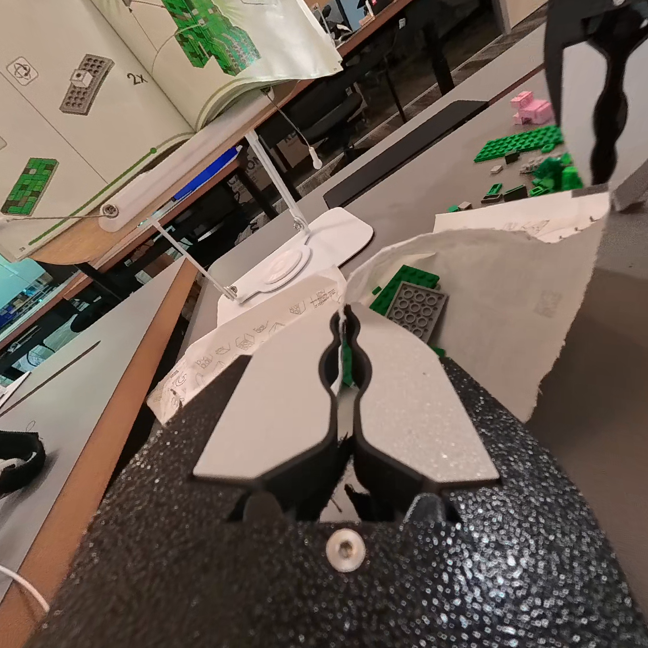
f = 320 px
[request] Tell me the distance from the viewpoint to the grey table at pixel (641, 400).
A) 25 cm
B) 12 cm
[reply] B)
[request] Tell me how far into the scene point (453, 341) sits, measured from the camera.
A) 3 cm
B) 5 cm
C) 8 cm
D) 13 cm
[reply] D)
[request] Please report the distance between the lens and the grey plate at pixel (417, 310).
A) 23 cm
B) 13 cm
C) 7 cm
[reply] B)
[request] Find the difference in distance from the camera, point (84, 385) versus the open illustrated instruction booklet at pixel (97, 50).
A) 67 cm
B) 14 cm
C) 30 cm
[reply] B)
